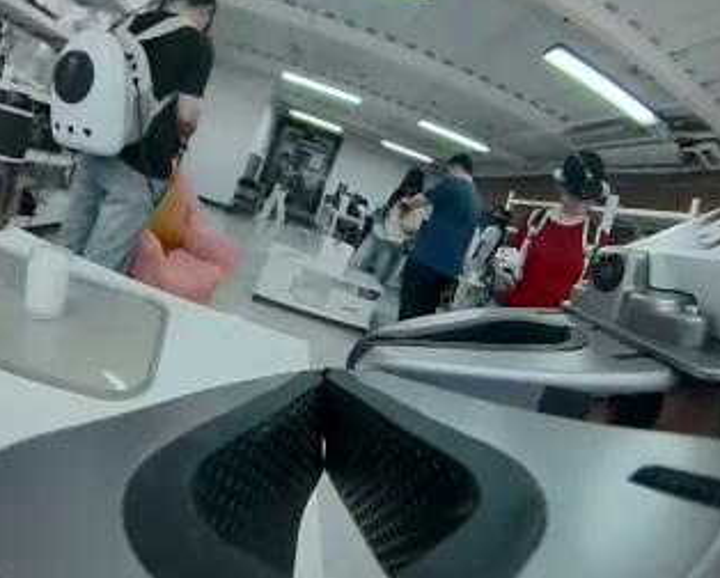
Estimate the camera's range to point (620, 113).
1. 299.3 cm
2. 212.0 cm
1
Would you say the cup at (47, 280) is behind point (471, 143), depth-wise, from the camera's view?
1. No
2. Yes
1
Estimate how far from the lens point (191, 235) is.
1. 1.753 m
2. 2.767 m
1
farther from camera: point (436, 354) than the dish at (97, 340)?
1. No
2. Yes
1
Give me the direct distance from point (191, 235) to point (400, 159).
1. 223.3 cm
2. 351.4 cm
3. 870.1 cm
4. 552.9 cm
2
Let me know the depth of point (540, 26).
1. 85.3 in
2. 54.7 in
1
